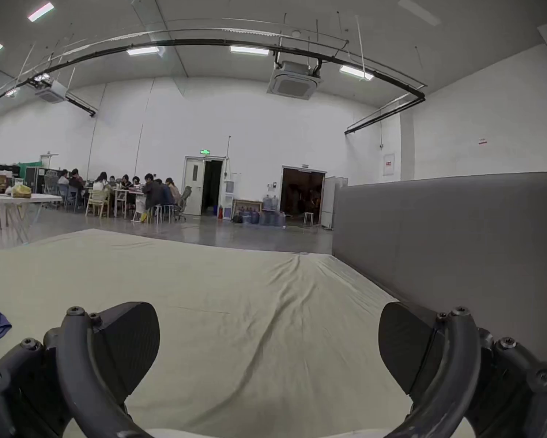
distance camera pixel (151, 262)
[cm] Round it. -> 92 cm
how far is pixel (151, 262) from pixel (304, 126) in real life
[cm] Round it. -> 751 cm
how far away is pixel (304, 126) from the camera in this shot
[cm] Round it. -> 723 cm
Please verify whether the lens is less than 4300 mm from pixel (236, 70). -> nope
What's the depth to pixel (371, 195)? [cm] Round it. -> 103 cm
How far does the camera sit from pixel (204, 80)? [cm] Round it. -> 639 cm
